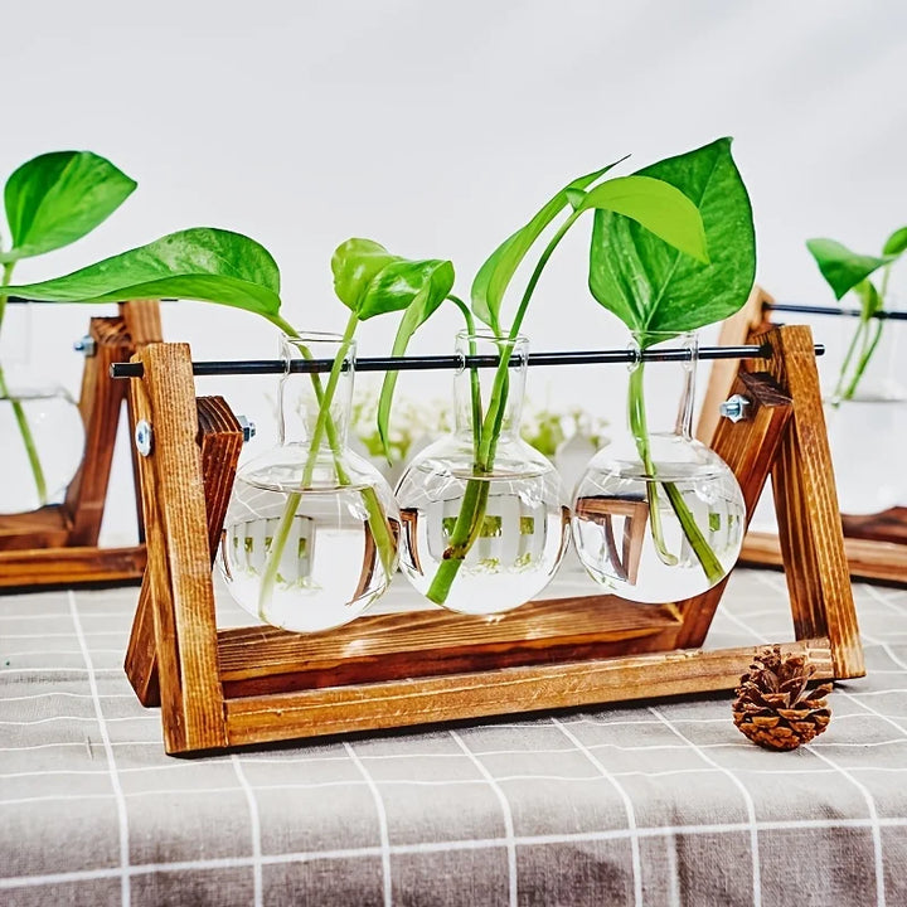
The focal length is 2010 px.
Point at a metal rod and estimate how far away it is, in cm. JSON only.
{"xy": [449, 359], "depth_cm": 75.3}
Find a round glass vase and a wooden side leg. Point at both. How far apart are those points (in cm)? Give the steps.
Round glass vase: pixel (311, 508), depth ≈ 71.2 cm
Wooden side leg: pixel (180, 552), depth ≈ 72.7 cm
Difference in the image plane ≈ 5.1 cm
Depth difference = 72.7 − 71.2 = 1.5 cm
Distance = √(difference in the image plane² + depth difference²) = √(5.1² + 1.5²) = 5.3 cm
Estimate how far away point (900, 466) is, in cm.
97.6
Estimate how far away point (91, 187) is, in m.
0.879
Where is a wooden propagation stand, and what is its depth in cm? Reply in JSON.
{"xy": [444, 640], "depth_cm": 80.6}
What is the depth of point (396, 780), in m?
0.715
